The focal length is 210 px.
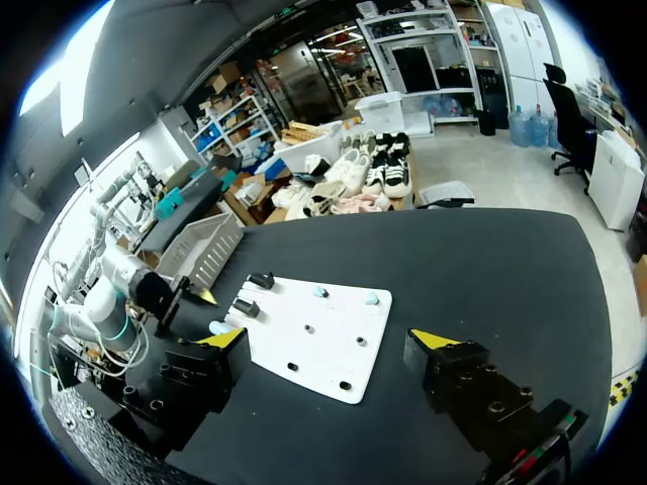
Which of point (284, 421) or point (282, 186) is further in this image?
point (282, 186)

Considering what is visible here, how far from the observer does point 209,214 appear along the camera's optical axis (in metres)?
1.448

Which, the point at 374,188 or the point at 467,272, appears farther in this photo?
the point at 374,188

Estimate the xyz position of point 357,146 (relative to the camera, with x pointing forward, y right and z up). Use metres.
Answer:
(1.135, 0.172, 0.635)

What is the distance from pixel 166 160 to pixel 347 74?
177.48 inches

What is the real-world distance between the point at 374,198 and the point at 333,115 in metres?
3.804

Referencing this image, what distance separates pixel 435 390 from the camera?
0.198 ft

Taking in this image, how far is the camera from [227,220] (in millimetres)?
530

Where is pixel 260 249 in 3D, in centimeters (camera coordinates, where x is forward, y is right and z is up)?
(50.4, -16.6, 1.1)

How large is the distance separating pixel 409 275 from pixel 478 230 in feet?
0.478

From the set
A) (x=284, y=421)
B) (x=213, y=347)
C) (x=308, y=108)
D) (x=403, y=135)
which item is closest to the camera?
(x=213, y=347)

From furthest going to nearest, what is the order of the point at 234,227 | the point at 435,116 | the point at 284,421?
the point at 435,116 > the point at 234,227 > the point at 284,421

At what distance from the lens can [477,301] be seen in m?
0.222

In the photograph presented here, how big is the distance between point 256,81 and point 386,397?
3.761m

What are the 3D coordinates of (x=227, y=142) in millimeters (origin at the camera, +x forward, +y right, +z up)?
(3411, -1943, 2153)

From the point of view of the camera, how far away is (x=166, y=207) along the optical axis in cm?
170.8

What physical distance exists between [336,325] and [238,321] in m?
0.197

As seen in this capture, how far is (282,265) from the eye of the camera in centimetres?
42.6

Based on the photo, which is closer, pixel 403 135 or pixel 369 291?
pixel 369 291

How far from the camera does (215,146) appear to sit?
3719 mm

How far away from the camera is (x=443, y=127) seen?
7.443 ft

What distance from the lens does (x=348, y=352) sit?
0.250 m

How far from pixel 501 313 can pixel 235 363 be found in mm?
286
